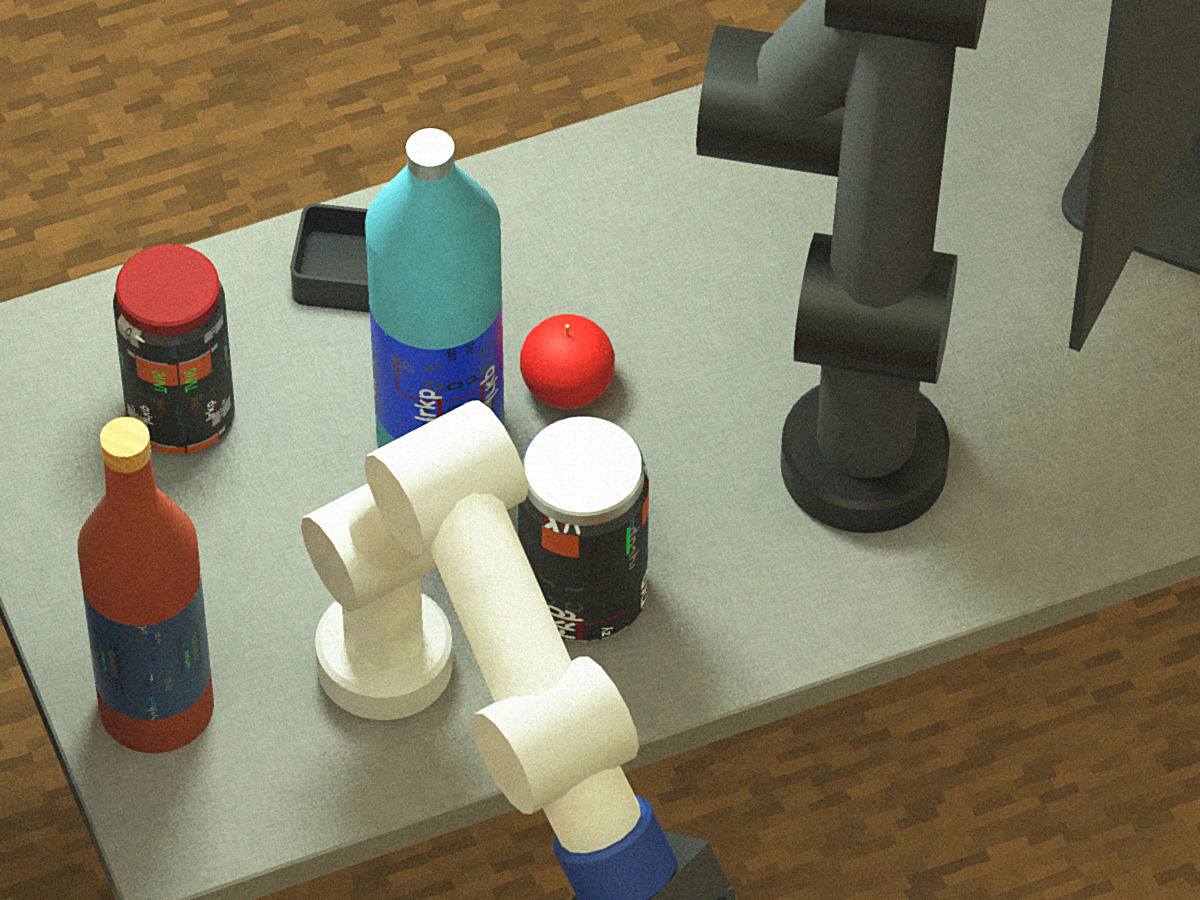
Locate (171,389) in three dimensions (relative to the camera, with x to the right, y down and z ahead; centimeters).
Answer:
(-28.7, -4.1, 353.5)

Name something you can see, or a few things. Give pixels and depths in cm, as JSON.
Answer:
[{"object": "bottle", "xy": [433, 292], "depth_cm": 341.2}]

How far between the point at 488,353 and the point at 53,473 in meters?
0.324

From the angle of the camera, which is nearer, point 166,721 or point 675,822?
point 166,721

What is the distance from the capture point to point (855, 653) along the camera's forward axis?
350.9 centimetres

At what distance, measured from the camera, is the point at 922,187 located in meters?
3.348

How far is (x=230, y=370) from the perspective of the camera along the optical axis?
11.729 ft

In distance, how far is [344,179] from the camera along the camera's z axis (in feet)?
14.818

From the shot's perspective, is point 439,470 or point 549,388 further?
point 549,388

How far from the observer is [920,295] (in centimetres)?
340.7

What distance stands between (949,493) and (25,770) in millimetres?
930

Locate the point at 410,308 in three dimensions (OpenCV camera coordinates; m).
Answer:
(-0.123, -0.092, 3.430)

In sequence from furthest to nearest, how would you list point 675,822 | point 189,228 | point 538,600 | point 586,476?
1. point 189,228
2. point 675,822
3. point 586,476
4. point 538,600

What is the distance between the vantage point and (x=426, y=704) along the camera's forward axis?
347.5cm

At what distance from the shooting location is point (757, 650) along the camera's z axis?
3510mm

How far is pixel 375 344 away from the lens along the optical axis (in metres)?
3.500

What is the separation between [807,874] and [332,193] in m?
0.782

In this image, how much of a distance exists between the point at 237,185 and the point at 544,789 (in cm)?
147.7
